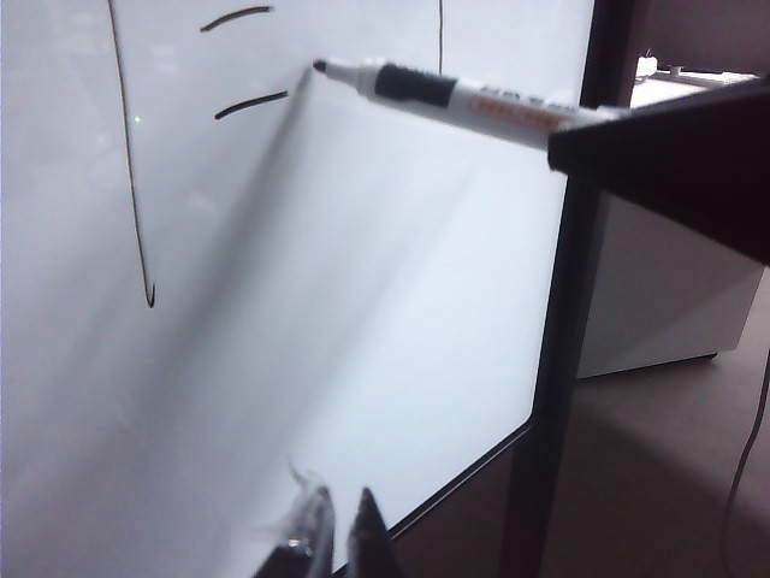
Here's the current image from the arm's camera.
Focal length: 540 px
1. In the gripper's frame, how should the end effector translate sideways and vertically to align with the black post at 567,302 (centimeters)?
Right by 13.8 cm and down by 13.1 cm.
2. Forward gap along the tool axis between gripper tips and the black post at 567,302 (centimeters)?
Approx. 29.7 cm.
